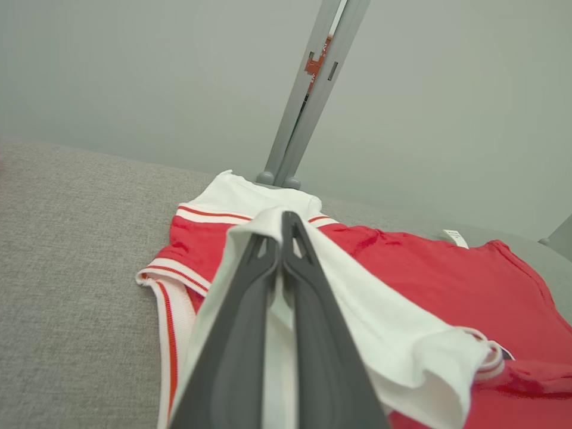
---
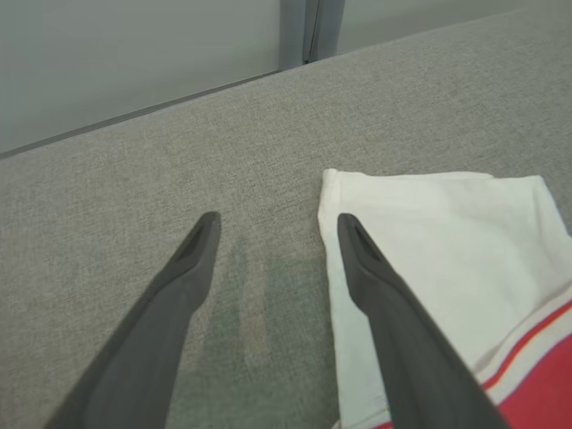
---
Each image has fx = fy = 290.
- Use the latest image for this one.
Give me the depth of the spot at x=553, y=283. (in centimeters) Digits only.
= 14.6
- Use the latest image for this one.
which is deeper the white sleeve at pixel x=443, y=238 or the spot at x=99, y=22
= spot at x=99, y=22
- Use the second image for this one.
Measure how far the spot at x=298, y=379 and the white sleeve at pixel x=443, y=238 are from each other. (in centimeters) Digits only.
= 10.0
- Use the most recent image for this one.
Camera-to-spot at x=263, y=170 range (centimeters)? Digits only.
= 16.5
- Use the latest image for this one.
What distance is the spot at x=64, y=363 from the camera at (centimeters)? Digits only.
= 12.6
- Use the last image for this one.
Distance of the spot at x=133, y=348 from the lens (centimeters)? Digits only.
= 5.9
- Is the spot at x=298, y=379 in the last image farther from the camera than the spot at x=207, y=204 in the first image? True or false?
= false
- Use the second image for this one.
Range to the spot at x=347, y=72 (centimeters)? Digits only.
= 20.2
